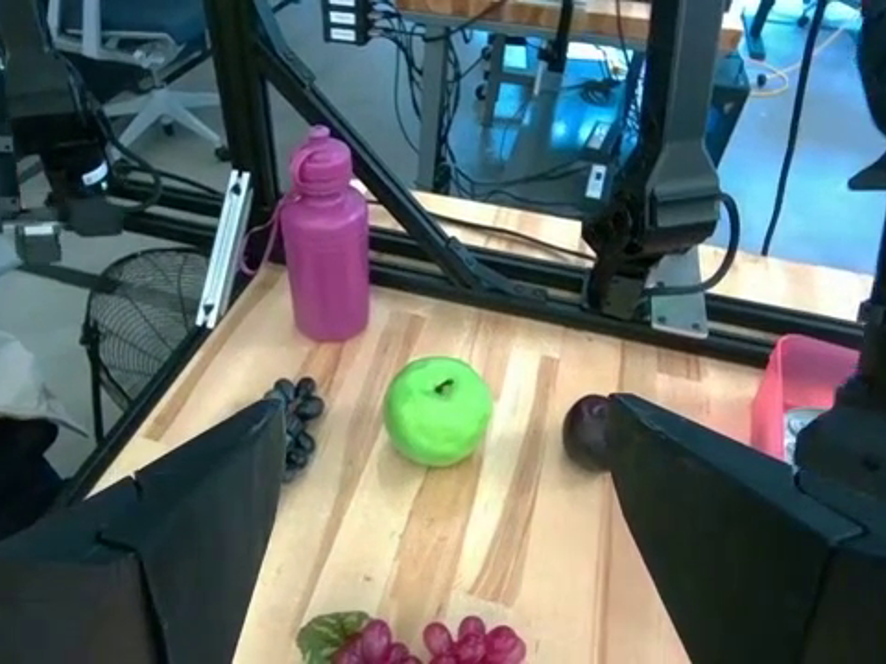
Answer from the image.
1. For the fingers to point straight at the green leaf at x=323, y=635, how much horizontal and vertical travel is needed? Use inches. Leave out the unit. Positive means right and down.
(-2.1, 9.0)
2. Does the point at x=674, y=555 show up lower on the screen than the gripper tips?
yes
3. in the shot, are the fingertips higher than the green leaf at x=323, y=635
yes
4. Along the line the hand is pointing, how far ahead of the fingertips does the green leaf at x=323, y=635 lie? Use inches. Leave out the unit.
6.3
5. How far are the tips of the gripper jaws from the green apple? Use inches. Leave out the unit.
12.6
